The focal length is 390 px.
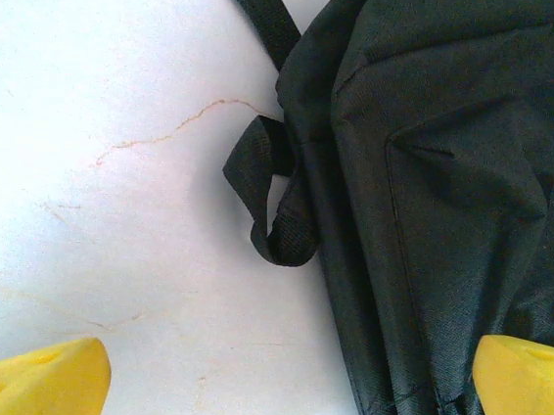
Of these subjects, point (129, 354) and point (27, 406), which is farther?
point (129, 354)

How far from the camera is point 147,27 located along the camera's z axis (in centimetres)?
16.9

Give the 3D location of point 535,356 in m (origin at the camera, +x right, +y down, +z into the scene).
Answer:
(0.053, 0.031, 0.076)

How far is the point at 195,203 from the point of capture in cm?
17.6

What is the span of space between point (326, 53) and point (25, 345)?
17.1 cm

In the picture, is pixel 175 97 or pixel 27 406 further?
pixel 175 97

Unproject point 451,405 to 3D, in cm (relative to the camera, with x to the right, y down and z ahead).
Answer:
(8.8, 10.0, 18.9)

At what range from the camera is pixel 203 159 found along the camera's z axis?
179 millimetres

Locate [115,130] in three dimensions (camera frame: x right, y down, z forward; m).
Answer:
(-0.067, -0.032, 0.160)

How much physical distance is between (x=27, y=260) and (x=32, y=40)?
0.272 feet

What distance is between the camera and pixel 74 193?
0.151 m

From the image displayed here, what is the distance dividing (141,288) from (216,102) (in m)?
0.091

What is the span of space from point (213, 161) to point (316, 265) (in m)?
0.078

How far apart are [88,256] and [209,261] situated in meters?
0.051

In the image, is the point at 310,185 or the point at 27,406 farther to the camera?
the point at 310,185

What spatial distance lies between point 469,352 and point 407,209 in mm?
80

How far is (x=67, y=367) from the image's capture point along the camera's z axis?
79 mm

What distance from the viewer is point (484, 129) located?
182mm

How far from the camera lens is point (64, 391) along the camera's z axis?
0.256ft

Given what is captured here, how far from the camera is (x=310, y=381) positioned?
0.203 metres

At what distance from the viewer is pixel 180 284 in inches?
6.71
